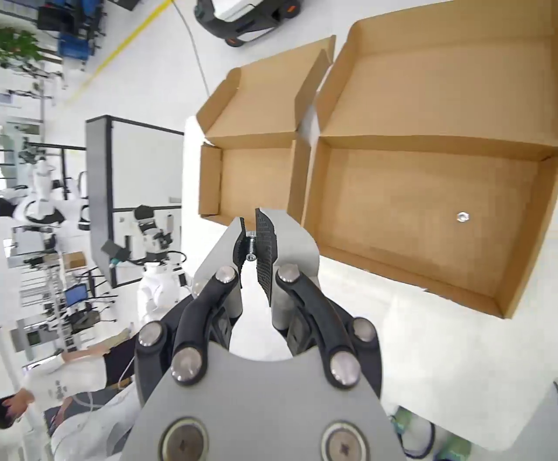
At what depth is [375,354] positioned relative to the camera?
0.064 metres

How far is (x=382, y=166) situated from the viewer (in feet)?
1.207

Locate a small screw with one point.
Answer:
(249, 248)

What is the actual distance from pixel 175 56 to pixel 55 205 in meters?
1.614

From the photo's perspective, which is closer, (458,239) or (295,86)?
(458,239)

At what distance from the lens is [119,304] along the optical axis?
340.3cm

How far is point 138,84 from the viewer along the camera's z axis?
2.278 m

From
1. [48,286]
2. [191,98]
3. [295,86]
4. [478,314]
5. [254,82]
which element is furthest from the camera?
[48,286]

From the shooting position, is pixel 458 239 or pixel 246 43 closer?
pixel 458 239

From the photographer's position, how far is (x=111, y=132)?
2.423 feet

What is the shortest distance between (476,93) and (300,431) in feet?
1.374

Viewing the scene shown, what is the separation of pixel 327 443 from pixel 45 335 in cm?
523.0

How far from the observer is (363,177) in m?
0.391

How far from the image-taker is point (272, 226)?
0.353 feet

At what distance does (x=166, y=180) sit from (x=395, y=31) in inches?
36.93

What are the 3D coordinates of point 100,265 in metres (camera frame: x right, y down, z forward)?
(-0.772, 0.185, 0.964)

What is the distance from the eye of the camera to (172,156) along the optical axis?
952mm

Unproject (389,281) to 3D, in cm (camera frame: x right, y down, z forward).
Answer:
(22.8, 10.5, 38.2)
